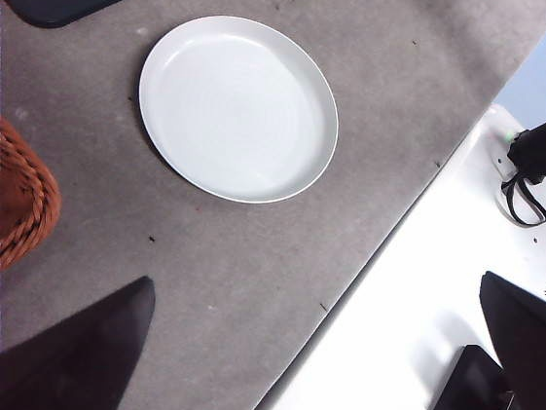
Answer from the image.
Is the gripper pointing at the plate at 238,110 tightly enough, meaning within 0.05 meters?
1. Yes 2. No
2
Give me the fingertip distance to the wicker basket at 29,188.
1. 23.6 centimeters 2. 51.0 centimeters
1
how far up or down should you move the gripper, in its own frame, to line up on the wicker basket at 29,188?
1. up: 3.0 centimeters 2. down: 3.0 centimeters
2
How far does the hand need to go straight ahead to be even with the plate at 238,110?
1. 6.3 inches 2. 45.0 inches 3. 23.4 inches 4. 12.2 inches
4
